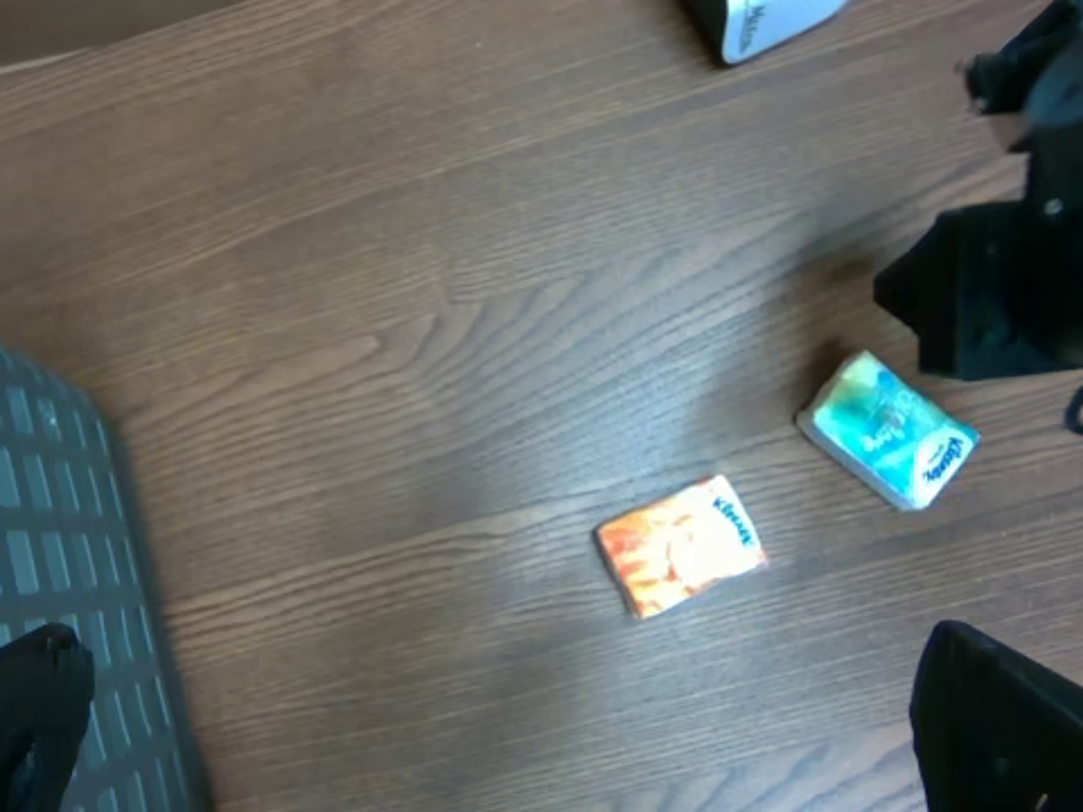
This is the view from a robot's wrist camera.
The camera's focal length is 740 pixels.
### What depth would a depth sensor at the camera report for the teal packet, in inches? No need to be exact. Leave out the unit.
14

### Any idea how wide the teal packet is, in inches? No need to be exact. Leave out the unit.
2

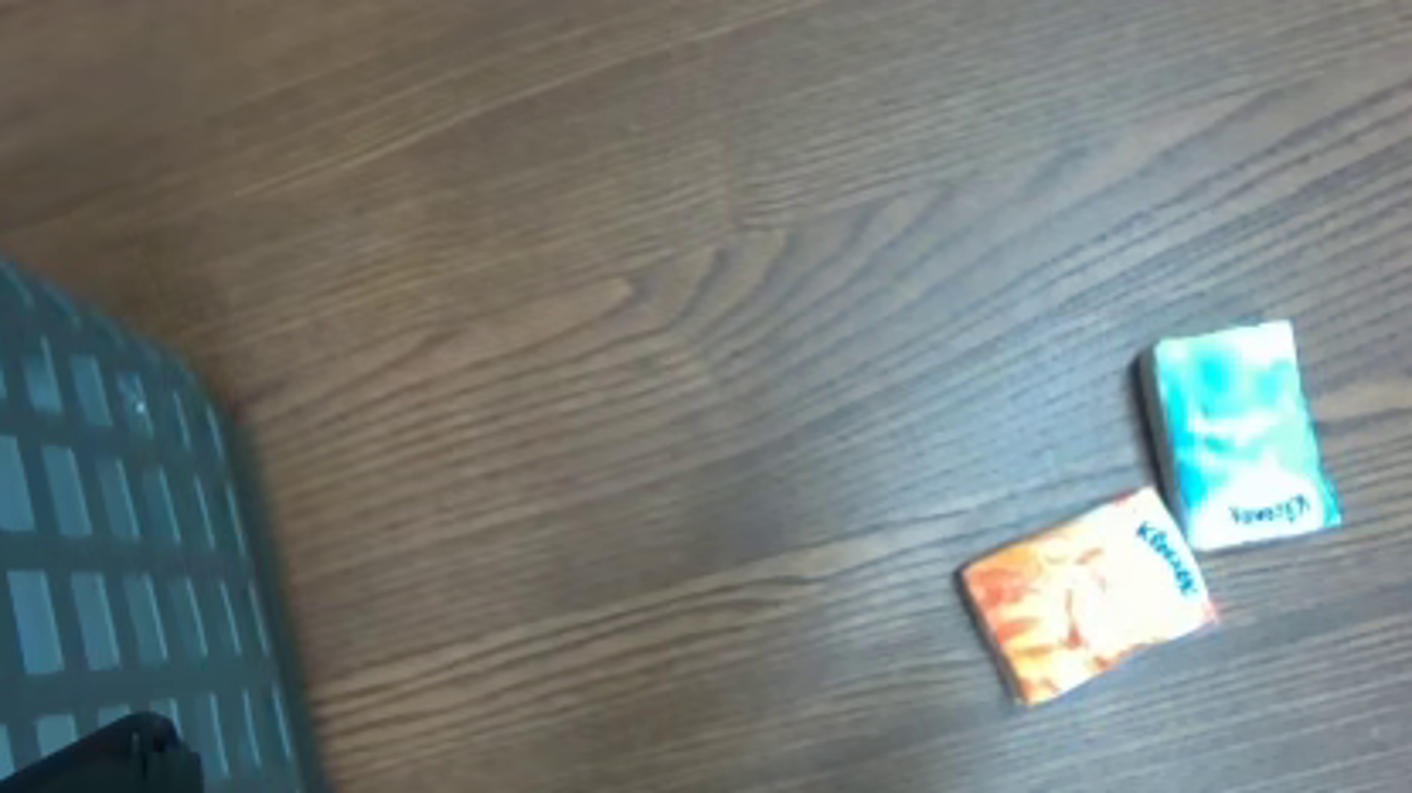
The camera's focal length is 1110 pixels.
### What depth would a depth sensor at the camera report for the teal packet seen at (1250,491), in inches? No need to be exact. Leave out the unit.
15

